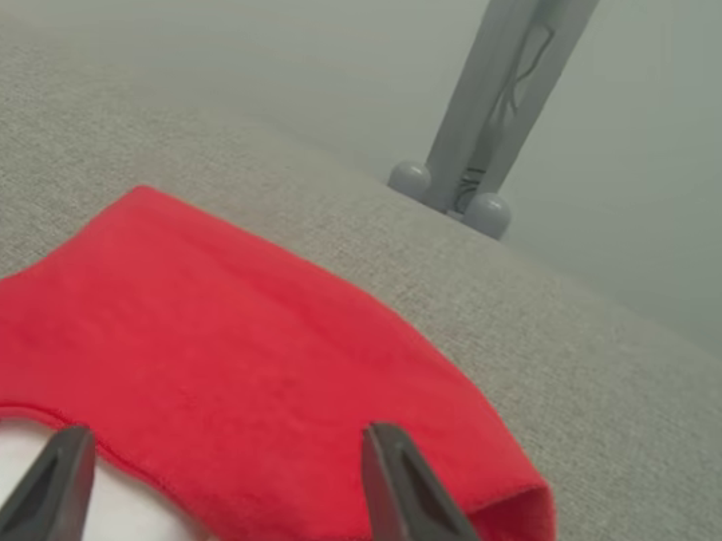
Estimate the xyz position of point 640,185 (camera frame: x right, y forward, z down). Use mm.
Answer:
(215, 593, -63)

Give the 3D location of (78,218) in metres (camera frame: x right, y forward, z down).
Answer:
(-0.117, 0.265, -0.023)

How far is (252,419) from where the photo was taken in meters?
0.136

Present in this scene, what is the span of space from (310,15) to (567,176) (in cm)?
26.6

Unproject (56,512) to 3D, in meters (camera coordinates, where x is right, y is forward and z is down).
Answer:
(-0.039, 0.076, 0.031)

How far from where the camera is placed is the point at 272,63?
68.4 cm

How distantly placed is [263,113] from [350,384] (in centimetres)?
59.3

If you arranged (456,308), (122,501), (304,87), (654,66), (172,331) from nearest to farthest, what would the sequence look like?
1. (122,501)
2. (172,331)
3. (456,308)
4. (654,66)
5. (304,87)

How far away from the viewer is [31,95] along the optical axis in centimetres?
34.0

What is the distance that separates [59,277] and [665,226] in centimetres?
54.3

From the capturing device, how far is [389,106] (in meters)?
0.651

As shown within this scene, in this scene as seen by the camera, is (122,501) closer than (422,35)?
Yes

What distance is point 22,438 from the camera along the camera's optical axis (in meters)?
0.120

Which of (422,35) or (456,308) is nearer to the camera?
(456,308)

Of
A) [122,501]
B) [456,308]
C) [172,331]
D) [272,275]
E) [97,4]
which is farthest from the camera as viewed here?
[97,4]

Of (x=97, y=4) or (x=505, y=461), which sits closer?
(x=505, y=461)

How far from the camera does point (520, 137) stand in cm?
62.3

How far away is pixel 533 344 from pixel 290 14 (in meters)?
0.467

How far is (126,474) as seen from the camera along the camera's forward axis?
4.75 inches

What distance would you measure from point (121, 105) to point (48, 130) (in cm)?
5.5

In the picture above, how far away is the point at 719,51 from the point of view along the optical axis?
1.740 ft

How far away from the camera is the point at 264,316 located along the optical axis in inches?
6.49

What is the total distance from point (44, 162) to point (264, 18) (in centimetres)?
42.0
